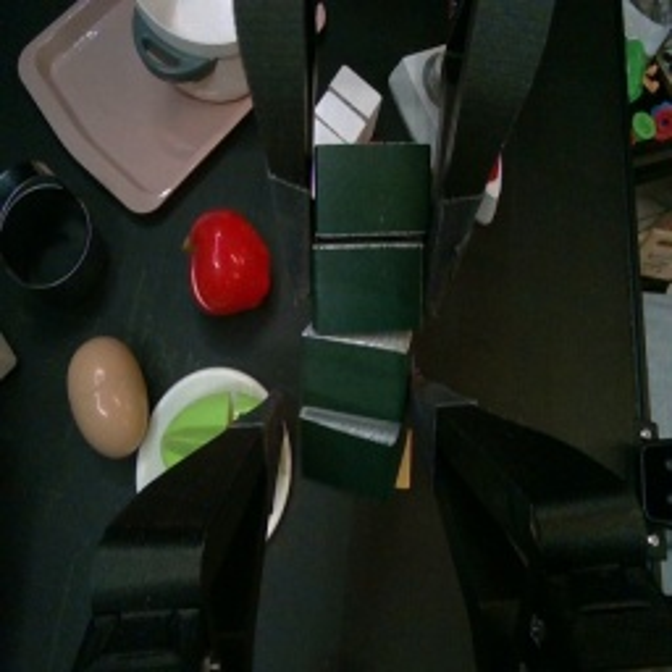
Prompt: Looking at the red pepper, how wide is it?
(A) 34 mm
(B) 52 mm
Response: B

Prompt: I need to know which of the black round pot and the egg is farther from the camera.
(A) the egg
(B) the black round pot
Response: B

Prompt: How far does the pink tray lie from the point of view of this shot?
(A) 323 mm
(B) 198 mm
(C) 527 mm
(D) 861 mm
Response: A

